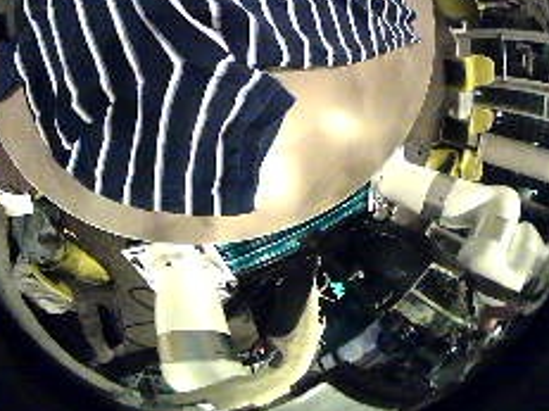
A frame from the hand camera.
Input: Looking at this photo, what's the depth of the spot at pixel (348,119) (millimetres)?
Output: It's 192 millimetres away.
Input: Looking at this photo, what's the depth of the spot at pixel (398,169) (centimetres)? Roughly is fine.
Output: Around 33 centimetres.
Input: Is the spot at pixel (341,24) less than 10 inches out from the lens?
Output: yep
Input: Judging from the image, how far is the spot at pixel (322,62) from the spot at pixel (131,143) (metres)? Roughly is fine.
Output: I'd say 0.19 metres.
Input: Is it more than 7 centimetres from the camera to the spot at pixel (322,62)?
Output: yep
